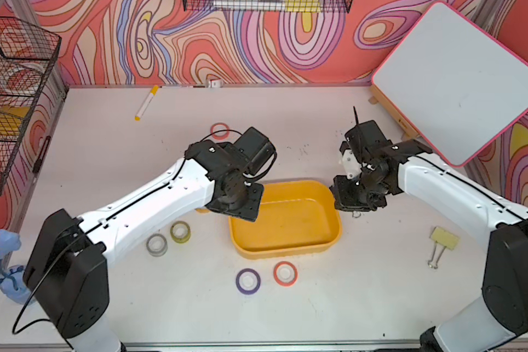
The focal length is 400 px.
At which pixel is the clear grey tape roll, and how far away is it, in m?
(156, 243), 0.907 m
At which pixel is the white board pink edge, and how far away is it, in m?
(463, 94), 0.978 m
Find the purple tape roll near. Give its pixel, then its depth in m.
(247, 281), 0.857 m
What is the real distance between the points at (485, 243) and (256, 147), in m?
0.333
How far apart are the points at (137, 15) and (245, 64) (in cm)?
34.1
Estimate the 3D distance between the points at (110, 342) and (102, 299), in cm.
20.9
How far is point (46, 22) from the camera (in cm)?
107.9
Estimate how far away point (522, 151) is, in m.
0.942
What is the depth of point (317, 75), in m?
1.239
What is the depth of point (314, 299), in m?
0.838
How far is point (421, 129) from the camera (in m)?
1.055
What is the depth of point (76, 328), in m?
0.460
